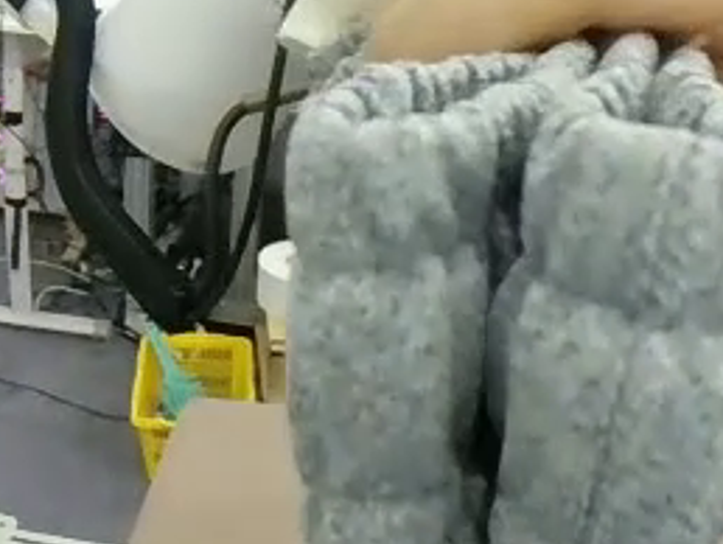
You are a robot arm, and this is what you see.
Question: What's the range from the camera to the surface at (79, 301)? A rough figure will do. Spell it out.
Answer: two hundred sixty-three centimetres

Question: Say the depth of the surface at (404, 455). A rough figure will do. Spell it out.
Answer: eight centimetres

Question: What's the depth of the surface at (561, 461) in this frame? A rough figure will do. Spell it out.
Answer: eight centimetres

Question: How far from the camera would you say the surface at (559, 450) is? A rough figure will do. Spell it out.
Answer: eight centimetres

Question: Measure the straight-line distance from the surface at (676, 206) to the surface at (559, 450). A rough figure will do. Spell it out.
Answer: two centimetres

